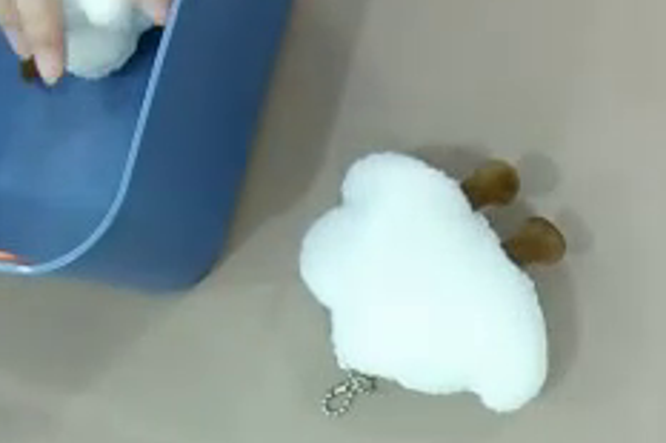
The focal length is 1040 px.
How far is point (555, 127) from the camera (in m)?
0.406
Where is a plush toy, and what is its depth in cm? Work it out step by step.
Position in the image: (424, 292)
Endpoints: (431, 166), (435, 392)
Span in pixels = √((435 − 431)² + (392 − 166)²) = 226 px
True span ≈ 8.2 cm
Distance from the camera = focal length × true span ÷ span in pixels = 1040 × 8.2 ÷ 226 = 37.7 cm
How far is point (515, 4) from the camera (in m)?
0.417
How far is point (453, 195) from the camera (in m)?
0.372
